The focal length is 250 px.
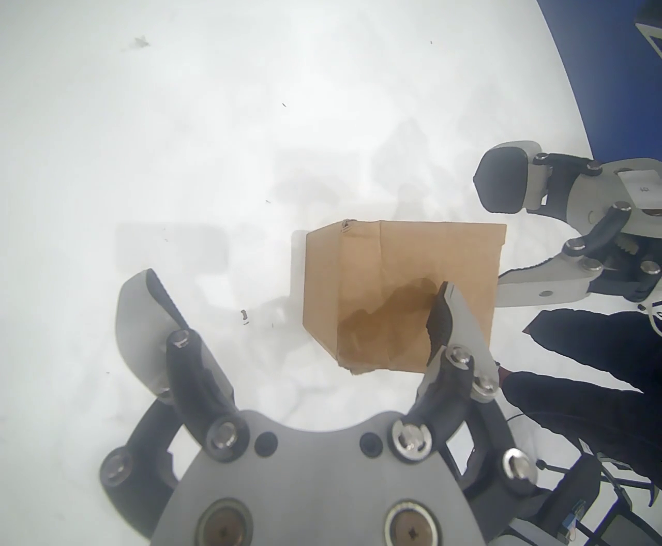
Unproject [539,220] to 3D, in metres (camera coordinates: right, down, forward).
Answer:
(0.270, -0.065, 0.294)

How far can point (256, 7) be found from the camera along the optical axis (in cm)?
18.0

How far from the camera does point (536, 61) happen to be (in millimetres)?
279

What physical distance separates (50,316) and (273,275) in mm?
154

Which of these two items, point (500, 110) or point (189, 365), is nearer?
point (189, 365)

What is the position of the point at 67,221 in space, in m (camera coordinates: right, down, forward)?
(-0.169, -0.034, 0.154)

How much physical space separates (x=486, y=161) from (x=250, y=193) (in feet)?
0.62

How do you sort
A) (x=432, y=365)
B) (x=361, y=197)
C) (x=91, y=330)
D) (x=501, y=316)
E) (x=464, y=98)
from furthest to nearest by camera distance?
(x=501, y=316), (x=464, y=98), (x=361, y=197), (x=91, y=330), (x=432, y=365)

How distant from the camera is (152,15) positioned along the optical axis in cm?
15.8

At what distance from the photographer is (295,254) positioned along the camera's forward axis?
203 millimetres

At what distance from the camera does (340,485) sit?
0.05 metres

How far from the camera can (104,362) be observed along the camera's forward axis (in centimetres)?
16.5

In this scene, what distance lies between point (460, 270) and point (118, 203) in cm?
21.9

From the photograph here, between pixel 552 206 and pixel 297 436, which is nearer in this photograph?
pixel 297 436

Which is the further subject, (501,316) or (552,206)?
(501,316)

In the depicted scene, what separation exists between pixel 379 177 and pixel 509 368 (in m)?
1.52

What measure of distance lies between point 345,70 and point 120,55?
6.67 inches

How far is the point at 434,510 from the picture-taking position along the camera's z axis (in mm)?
46

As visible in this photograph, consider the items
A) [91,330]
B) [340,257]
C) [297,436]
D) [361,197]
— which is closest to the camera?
[297,436]

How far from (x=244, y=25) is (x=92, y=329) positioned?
25.1 centimetres

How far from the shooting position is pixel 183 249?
178 millimetres

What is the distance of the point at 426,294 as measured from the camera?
12.8 centimetres

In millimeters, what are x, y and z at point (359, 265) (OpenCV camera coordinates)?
(20, -4, 131)
